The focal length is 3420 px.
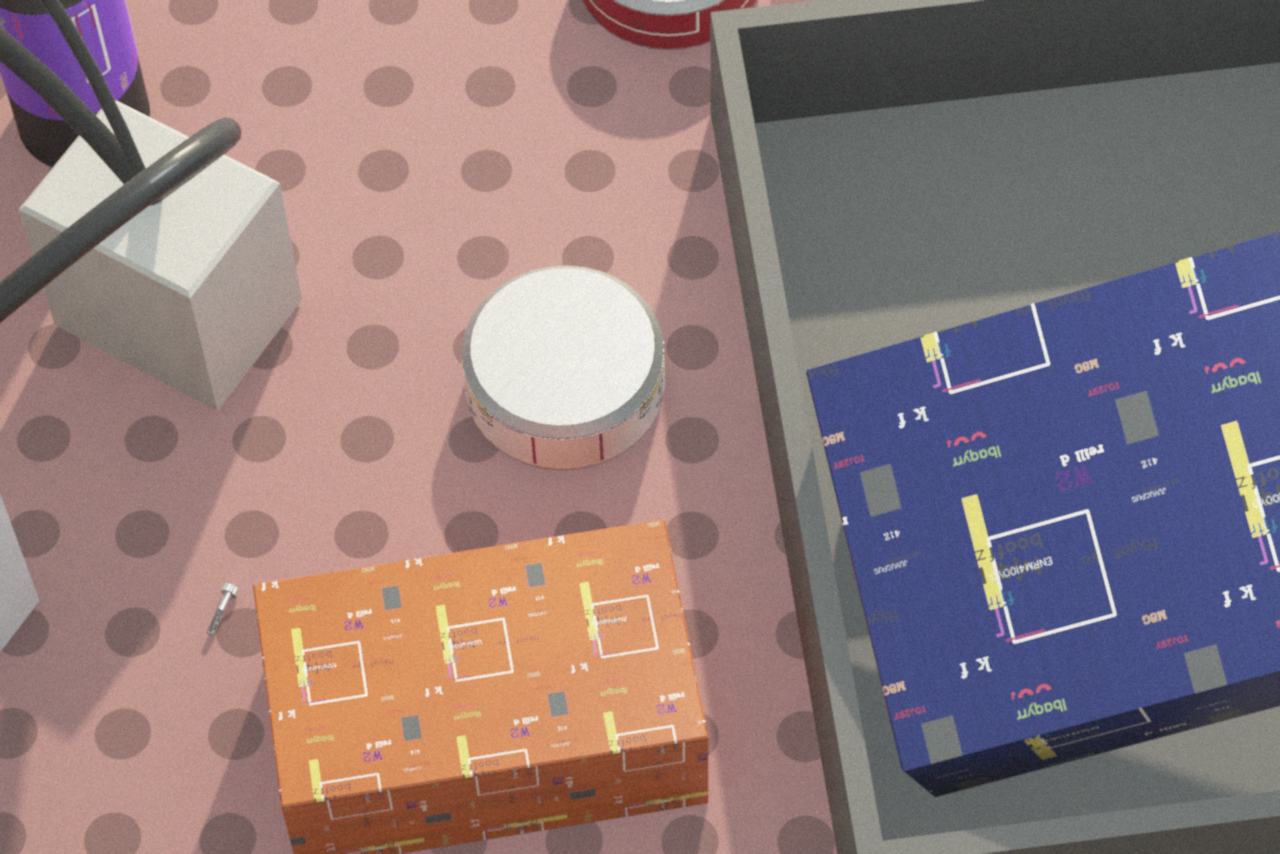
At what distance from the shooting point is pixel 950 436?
131.0cm

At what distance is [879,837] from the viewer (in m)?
1.275

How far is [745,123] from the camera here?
4.723 ft

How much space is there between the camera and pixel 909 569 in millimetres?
1301

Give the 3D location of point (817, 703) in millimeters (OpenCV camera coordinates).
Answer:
(71, 110, 1360)

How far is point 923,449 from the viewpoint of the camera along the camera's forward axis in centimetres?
131.2

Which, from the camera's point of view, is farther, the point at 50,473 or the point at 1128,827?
the point at 50,473

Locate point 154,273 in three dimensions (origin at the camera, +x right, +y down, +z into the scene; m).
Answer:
(-0.197, -0.062, 1.384)

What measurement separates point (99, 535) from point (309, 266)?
15.6cm

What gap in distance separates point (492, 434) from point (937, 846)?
283mm

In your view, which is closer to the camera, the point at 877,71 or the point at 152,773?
the point at 152,773

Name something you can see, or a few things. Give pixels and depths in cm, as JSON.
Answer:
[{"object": "bolt", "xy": [228, 594], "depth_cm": 141.0}, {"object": "box", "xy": [482, 693], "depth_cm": 132.1}]

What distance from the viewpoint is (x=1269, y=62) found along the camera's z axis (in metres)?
1.538

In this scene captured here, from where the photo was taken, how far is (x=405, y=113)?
153.7cm

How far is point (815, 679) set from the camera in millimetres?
1356

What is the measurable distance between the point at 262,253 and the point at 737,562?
236 millimetres

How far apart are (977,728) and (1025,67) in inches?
14.36
